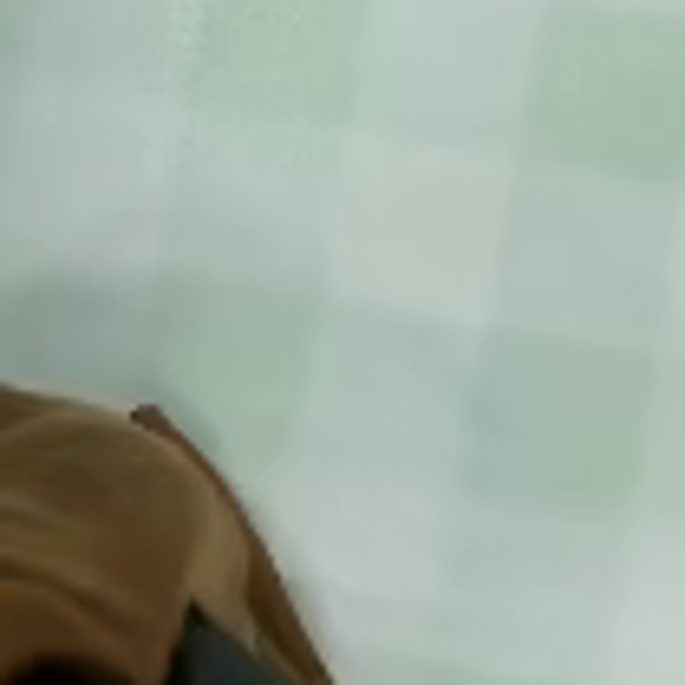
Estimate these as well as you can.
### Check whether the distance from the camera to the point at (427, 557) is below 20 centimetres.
No.

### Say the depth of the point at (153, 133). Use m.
It's roughly 0.359 metres from the lens.

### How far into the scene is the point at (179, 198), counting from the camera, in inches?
14.1 inches, roughly.

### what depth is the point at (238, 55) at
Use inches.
The point at (238, 55) sits about 14.2 inches away.

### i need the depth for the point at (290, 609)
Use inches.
It's about 13.9 inches away.

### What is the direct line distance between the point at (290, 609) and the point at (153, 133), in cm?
11.8 centimetres or so.

